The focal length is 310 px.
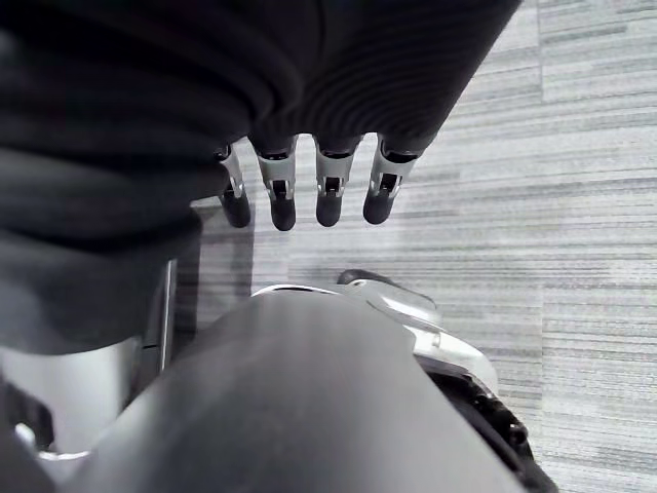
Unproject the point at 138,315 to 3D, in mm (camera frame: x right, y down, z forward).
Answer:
(-38, 12, 65)

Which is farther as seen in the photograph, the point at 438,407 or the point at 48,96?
the point at 438,407

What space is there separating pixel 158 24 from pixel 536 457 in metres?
0.685

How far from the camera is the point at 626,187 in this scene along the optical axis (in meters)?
0.481

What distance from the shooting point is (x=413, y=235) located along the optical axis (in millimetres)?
577

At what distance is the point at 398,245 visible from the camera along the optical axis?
58.4 centimetres

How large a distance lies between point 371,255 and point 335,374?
20.04 inches

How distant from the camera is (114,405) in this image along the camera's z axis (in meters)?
0.069

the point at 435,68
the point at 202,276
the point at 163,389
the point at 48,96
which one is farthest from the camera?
the point at 202,276

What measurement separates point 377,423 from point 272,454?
3.0 cm

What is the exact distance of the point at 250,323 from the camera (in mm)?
124

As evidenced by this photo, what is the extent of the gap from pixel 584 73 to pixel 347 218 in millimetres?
464

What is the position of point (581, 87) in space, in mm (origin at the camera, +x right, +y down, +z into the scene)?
(436, -287, 506)

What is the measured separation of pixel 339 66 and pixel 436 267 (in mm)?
550

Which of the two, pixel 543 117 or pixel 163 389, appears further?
pixel 543 117

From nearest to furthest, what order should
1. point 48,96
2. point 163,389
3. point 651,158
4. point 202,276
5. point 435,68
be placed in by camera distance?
point 48,96
point 435,68
point 163,389
point 651,158
point 202,276

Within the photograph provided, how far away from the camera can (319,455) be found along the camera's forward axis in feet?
0.246

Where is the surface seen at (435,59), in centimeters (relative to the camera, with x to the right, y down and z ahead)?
(2.1, -3.7, 5.7)

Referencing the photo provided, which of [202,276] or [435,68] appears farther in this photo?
[202,276]

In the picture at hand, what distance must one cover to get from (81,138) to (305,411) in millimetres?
80

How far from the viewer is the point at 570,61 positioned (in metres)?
0.512

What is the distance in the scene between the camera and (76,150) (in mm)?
35

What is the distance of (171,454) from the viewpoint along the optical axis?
0.220 ft
